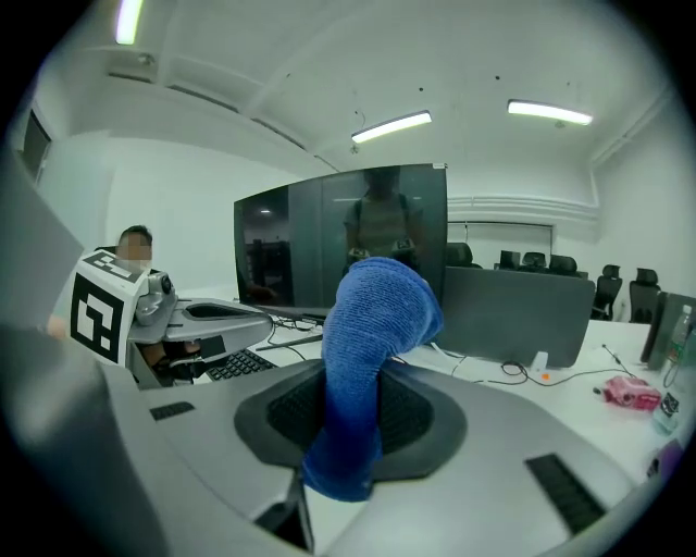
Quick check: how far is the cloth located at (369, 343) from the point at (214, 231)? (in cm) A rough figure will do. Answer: About 244 centimeters
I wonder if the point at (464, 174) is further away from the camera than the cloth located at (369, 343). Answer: Yep
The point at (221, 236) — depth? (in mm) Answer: About 1751 millimeters
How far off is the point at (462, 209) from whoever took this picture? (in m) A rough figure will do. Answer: About 2.43 meters
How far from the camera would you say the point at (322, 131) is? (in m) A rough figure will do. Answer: About 2.44 meters
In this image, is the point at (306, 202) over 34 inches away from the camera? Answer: Nope
